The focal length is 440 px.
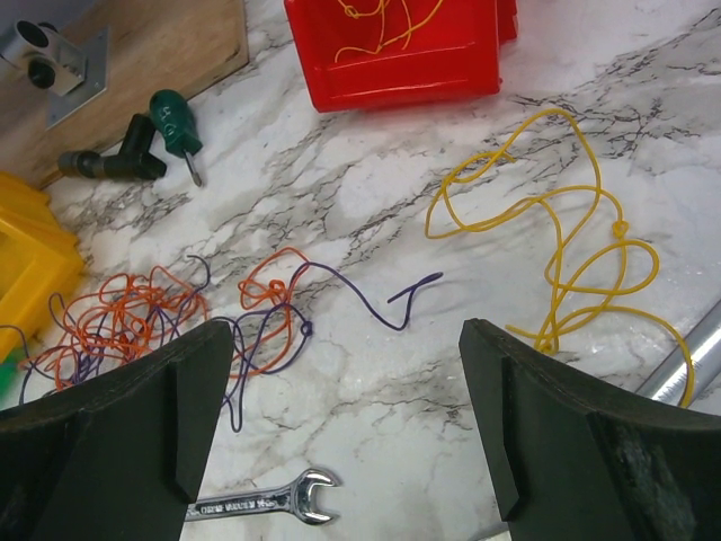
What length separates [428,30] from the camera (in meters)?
0.300

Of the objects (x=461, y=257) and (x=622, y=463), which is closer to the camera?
(x=622, y=463)

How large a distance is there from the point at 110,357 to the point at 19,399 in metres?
0.125

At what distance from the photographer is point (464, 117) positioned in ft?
0.894

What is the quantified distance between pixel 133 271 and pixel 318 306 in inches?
7.57

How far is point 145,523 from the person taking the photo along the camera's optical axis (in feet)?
0.300

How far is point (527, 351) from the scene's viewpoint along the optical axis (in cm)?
11.0

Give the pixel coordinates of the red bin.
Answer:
[394,51]

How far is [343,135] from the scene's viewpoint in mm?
312

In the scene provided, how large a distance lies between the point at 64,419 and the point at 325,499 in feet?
0.672

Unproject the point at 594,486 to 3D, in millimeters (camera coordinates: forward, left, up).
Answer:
(67, -36, -33)

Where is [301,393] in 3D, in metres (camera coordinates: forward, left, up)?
(0.270, 0.038, -0.074)

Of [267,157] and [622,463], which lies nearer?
[622,463]

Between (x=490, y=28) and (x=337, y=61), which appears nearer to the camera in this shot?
(x=490, y=28)

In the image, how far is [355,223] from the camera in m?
0.287

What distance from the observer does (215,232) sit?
0.342 metres

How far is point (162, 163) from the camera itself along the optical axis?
38.8 cm

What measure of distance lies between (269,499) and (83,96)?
45.3 centimetres
